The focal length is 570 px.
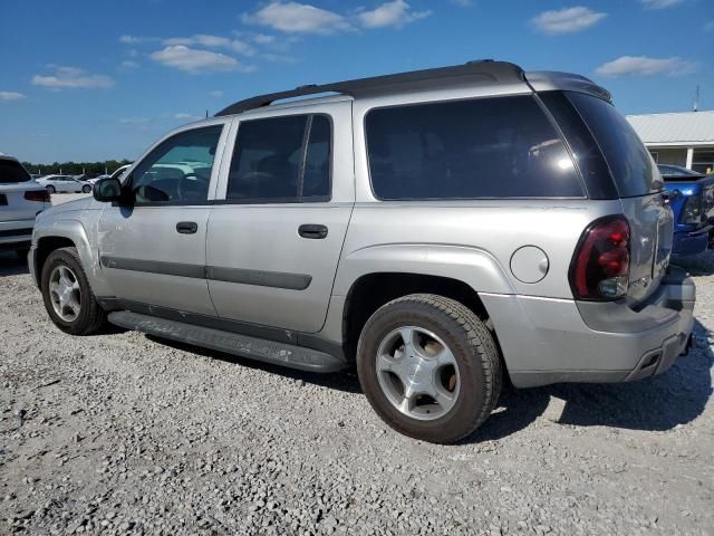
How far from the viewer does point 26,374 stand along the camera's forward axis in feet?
13.7

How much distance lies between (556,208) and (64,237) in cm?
420

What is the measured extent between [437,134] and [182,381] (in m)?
2.46

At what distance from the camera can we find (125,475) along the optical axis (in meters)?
2.79

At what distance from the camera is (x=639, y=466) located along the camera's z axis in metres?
2.88

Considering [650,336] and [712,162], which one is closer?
[650,336]

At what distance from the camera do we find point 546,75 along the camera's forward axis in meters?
2.91

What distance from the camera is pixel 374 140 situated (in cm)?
331

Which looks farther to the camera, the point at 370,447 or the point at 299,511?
the point at 370,447

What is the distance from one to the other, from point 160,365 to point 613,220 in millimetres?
3345

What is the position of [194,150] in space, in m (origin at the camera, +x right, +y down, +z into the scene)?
(-1.21, -0.88, 4.26)

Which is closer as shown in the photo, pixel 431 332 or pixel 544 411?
pixel 431 332

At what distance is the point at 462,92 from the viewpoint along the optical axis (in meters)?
3.03

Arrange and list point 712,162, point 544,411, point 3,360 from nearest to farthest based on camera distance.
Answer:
point 544,411 < point 3,360 < point 712,162

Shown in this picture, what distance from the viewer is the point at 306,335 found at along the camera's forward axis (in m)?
3.57

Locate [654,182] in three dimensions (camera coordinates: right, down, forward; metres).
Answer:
(1.70, -0.49, 3.27)

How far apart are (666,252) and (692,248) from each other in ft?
13.5

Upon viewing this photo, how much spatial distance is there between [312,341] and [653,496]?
6.48ft

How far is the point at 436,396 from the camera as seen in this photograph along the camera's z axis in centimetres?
305

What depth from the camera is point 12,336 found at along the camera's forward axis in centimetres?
511

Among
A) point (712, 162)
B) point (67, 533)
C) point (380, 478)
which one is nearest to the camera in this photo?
point (67, 533)

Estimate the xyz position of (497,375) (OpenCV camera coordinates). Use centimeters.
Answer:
(71, 55, 289)

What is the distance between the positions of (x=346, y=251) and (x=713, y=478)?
215 centimetres
